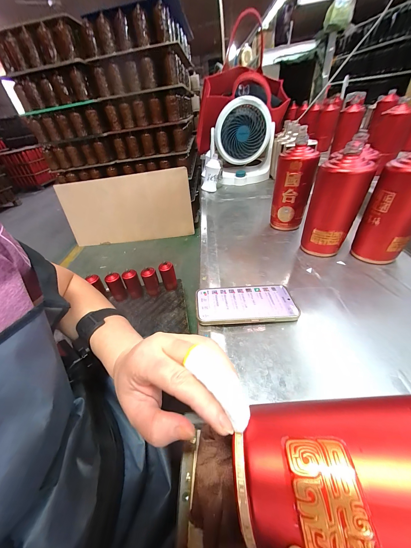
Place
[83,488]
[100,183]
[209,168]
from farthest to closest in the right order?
[100,183]
[209,168]
[83,488]

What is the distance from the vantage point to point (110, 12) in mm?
1165

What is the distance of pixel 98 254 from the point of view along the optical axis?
1.84 m

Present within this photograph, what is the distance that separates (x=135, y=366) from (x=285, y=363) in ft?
0.66

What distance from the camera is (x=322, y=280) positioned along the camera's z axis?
39.8 cm

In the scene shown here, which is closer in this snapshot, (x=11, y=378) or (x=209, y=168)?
(x=11, y=378)

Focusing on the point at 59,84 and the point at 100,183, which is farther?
the point at 100,183

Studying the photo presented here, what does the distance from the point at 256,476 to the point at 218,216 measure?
0.61 meters

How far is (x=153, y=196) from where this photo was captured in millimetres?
1774

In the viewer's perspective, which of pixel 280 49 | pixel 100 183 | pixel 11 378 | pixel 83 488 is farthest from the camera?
pixel 100 183

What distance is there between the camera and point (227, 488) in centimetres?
14.4

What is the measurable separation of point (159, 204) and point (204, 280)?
1575mm

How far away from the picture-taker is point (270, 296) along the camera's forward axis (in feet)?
1.15

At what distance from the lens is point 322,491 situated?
9.9 centimetres

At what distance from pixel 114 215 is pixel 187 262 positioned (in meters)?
0.82

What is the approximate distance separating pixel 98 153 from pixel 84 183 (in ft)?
1.01

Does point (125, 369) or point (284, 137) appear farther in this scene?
point (284, 137)

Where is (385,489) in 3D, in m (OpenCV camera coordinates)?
(0.091, 0.110, 0.106)

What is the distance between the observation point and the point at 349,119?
2.939 ft

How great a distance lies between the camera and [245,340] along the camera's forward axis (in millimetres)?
298

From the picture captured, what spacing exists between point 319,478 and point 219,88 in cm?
115.9

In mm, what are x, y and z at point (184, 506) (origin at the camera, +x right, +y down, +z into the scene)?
(-18, 190, 157)

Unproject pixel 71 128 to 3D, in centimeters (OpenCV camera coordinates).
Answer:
(-98.1, -104.4, 151.8)
